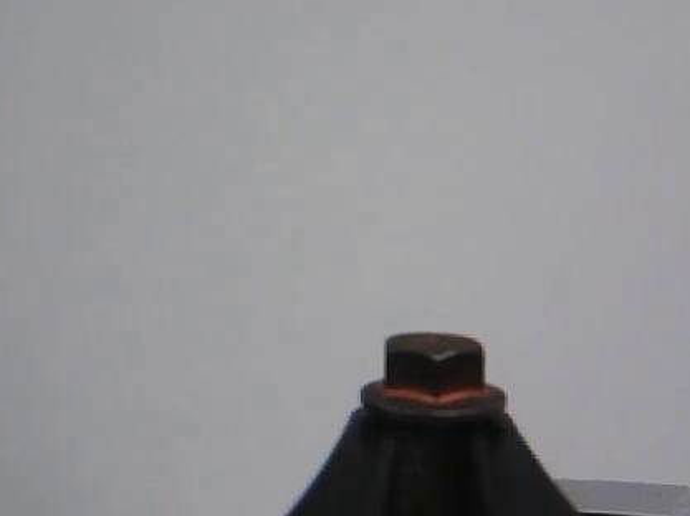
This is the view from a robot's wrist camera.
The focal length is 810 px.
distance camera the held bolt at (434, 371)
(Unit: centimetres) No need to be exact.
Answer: 11
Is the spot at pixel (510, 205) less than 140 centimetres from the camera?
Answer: Yep
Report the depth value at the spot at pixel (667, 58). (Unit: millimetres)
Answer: 567
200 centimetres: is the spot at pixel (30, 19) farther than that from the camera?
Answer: Nope
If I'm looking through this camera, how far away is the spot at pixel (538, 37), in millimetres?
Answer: 595
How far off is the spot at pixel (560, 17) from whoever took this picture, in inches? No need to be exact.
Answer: 23
